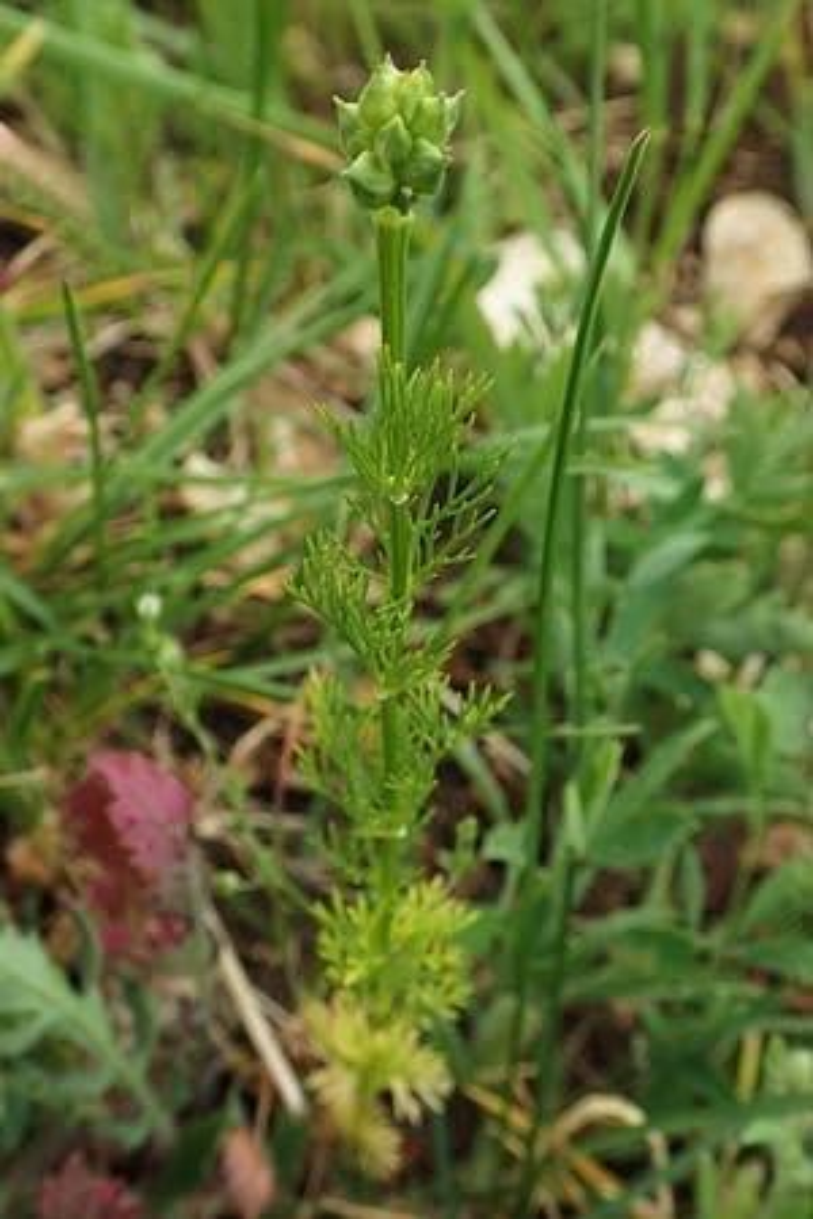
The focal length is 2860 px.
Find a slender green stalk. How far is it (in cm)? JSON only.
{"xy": [540, 670], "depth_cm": 50.7}
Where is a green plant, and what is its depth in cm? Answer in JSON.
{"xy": [397, 662], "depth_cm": 46.9}
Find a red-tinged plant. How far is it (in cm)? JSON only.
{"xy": [131, 851], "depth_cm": 57.4}
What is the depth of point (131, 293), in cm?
71.8
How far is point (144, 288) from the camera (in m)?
0.71
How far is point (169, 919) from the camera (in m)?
0.58
